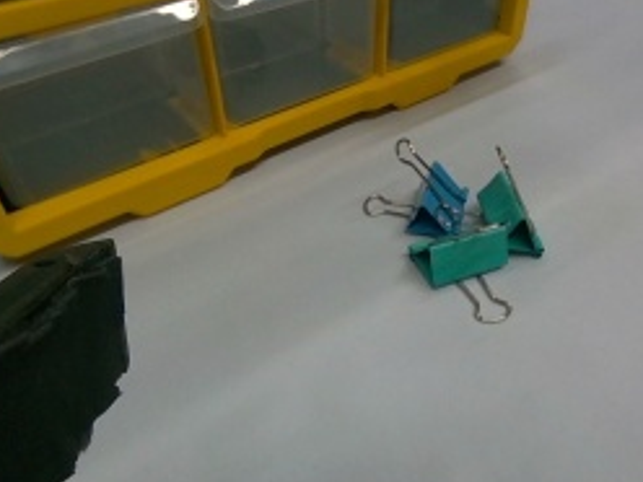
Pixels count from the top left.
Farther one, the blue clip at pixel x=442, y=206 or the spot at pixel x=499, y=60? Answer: The spot at pixel x=499, y=60.
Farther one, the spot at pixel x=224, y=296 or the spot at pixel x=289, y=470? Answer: The spot at pixel x=224, y=296.
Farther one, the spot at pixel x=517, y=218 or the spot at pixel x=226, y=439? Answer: The spot at pixel x=517, y=218.
